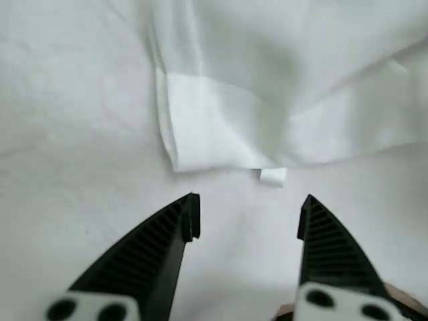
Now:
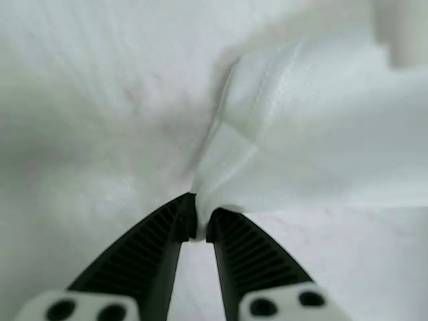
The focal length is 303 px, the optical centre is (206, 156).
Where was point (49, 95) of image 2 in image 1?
out of view
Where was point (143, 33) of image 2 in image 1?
out of view
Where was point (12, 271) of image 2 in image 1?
out of view
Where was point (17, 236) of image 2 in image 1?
out of view
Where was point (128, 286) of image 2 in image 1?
on the gripper
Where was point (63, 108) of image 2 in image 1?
out of view
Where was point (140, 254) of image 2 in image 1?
on the gripper
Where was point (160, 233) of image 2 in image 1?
on the gripper
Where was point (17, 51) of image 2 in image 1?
out of view
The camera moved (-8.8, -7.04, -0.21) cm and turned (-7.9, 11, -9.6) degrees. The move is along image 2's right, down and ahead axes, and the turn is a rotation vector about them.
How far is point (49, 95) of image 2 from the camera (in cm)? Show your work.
Same point in image 1: out of view, so can't triangulate
Depth by eye ≈ 11.0 cm
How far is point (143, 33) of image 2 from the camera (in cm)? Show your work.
Same point in image 1: out of view, so can't triangulate
Depth by eye ≈ 10.1 cm
